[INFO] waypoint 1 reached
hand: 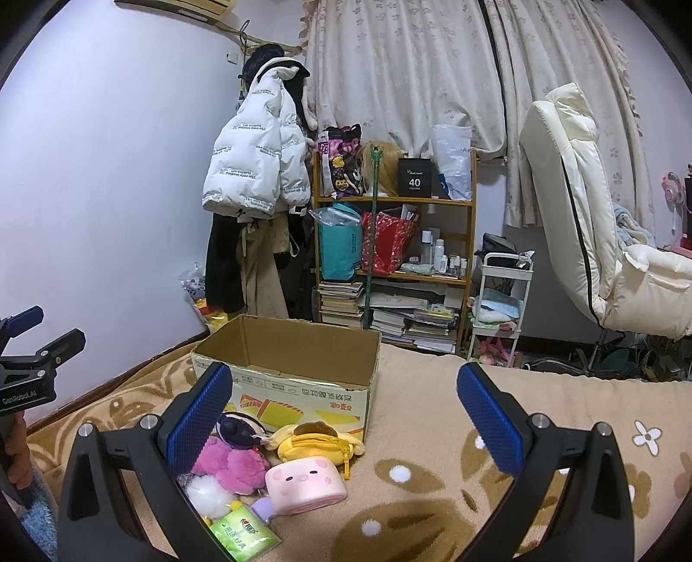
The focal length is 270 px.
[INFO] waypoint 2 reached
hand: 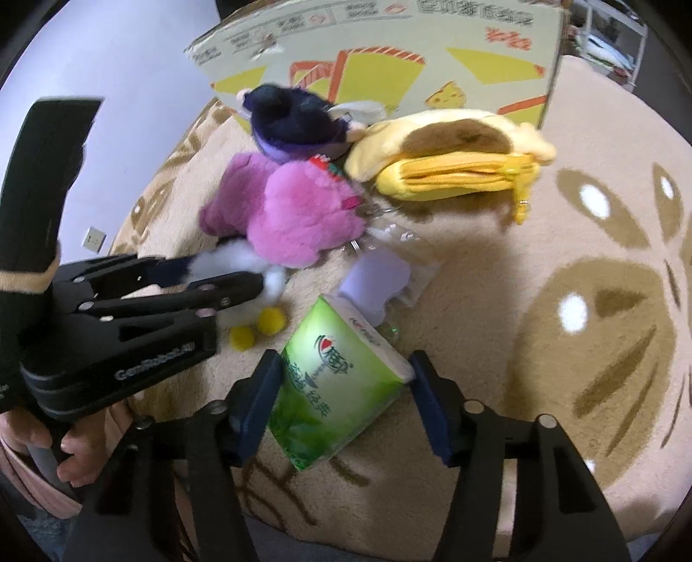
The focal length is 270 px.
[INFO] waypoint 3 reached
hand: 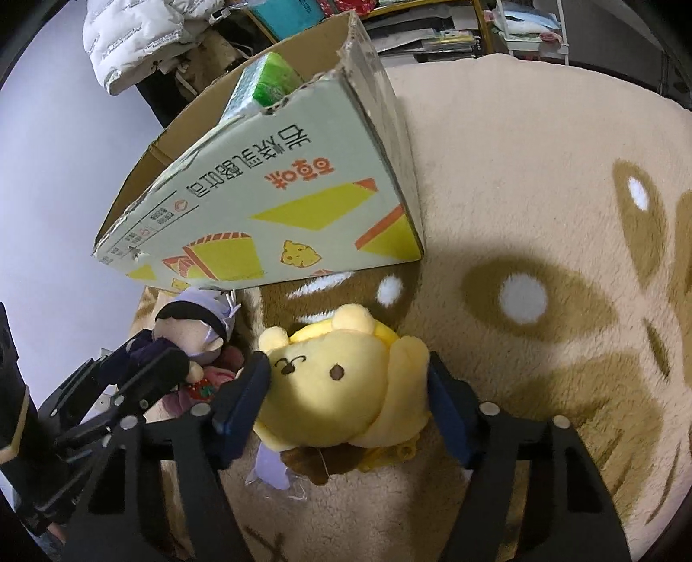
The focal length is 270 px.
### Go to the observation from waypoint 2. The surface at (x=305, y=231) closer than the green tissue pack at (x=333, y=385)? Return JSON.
{"result": false}

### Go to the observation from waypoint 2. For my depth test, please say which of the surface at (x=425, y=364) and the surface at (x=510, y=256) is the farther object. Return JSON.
{"result": "surface at (x=510, y=256)"}

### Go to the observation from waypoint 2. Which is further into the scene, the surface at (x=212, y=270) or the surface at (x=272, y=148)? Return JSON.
{"result": "surface at (x=212, y=270)"}

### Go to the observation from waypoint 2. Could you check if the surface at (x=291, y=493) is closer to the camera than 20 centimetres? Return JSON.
{"result": true}

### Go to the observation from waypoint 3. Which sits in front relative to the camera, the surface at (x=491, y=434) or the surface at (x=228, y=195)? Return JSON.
{"result": "surface at (x=491, y=434)"}

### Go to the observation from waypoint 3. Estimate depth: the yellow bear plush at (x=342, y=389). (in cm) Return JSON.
{"result_cm": 9.9}

